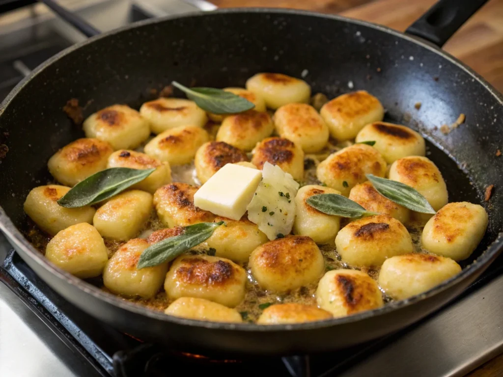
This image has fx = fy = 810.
Q1. how about the pat of butter at (x=229, y=191), is it farther than 20 centimeters from the camera
A1. yes

Q2. From this vantage point, how far off is the sage leaf at (x=102, y=186), in cm?
A2. 37.5

Q3. quick check: pixel (x=462, y=183) or pixel (x=309, y=262) closer to cam?
A3. pixel (x=309, y=262)

Q4. Camera distance of pixel (x=26, y=288), in cm?
A4. 35.3

Q5. Could you work out the distance between the pat of butter at (x=229, y=191) and the sage leaf at (x=102, y=186), in cm?
A5. 6.3

Q6. Camera-to-pixel (x=317, y=128) range, in cm?
A6. 41.4

